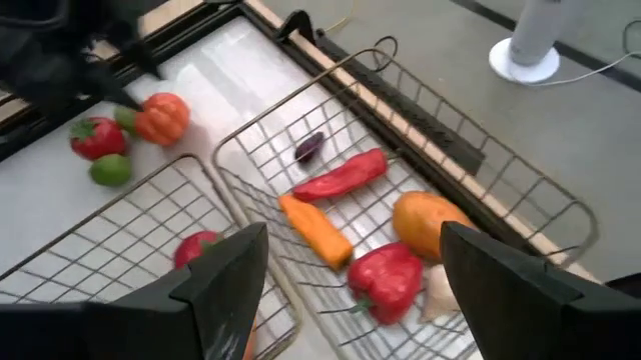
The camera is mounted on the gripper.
Vertical direction in the photo, the carrot to the red pepper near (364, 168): up.
The correct sideways move for the gripper to line up with the red pepper is to the right.
